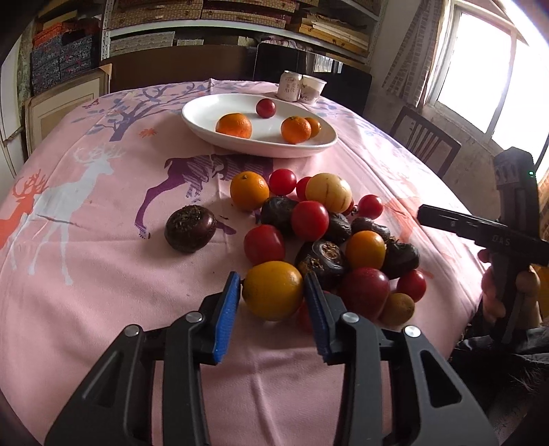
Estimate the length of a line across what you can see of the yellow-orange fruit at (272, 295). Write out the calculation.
Real size ≈ 3.6 cm
Edges: (272, 260), (272, 321)
Size in the image = 321 − 260 = 61 px
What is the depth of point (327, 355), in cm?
6.3
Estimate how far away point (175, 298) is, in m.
0.129
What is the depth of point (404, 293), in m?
0.146
